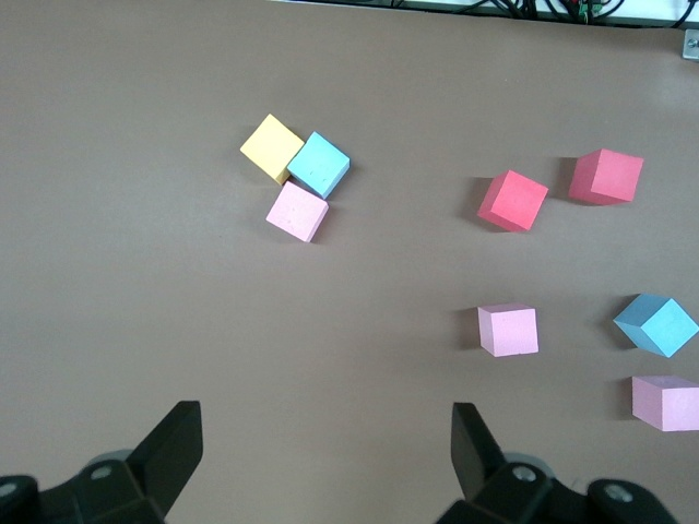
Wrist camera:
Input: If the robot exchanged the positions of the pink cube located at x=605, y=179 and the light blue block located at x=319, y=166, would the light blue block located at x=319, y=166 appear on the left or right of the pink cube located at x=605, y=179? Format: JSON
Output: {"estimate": "right"}
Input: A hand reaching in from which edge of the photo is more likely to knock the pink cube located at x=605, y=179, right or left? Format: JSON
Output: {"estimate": "right"}
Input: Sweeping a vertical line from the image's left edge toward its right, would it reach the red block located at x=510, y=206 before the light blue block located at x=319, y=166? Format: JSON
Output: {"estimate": "no"}
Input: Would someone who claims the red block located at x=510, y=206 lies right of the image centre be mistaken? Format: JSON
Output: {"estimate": "no"}
